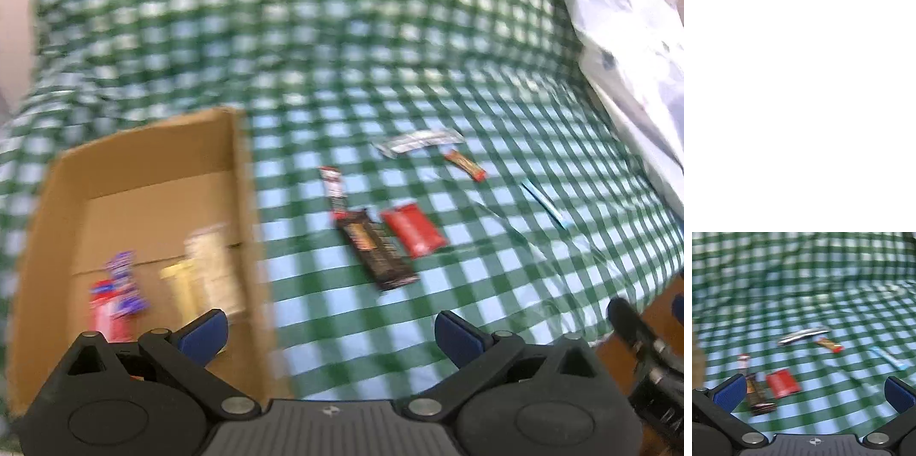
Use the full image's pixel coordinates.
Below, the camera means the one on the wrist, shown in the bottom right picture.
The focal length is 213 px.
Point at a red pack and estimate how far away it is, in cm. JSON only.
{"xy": [783, 382], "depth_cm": 45.3}
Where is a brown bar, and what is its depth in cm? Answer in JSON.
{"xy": [758, 395], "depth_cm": 41.0}
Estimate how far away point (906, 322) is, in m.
0.627
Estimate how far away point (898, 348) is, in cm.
52.5
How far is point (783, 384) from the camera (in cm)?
44.8
